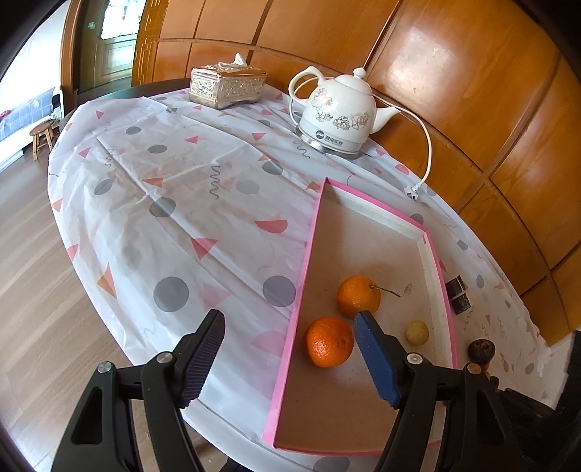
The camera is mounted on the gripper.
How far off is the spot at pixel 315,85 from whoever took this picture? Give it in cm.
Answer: 47.1
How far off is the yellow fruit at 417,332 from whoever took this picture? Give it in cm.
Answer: 19.5
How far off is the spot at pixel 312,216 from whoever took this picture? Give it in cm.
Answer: 28.1
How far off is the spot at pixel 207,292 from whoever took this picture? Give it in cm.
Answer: 17.7
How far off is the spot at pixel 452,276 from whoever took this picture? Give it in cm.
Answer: 32.4
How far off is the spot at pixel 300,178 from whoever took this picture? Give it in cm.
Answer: 32.6
